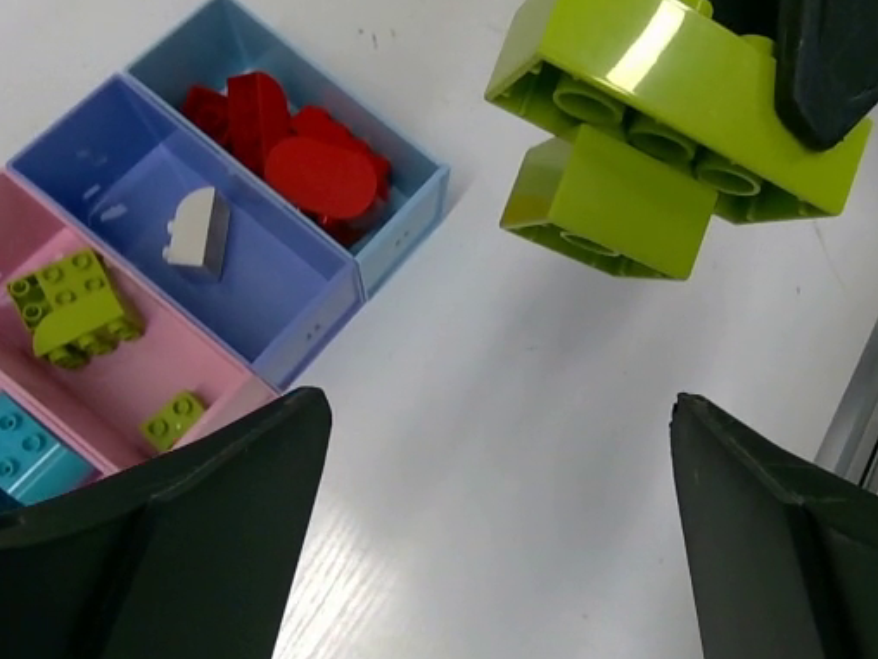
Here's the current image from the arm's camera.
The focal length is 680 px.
Prompt: If a grayscale depth render shows close things white and distant things black, which would be blacker, the smaller lime brick at pixel column 156, row 429 or the long lime green brick at pixel column 609, row 51?
Response: the smaller lime brick

Prompt: Which way, leftward or rightward in the camera's view, must the long lime green brick at pixel column 609, row 51 be slid to knock into the smaller lime brick at pixel column 156, row 429?
Response: leftward

Prompt: If this image were split down the middle into two tiles, which tile would lack the smaller lime brick at pixel column 156, row 429, right or left?
Response: right

Prompt: Would the long lime green brick at pixel column 609, row 51 sit on the left once the photo is rotated through 180 degrees?
Response: yes

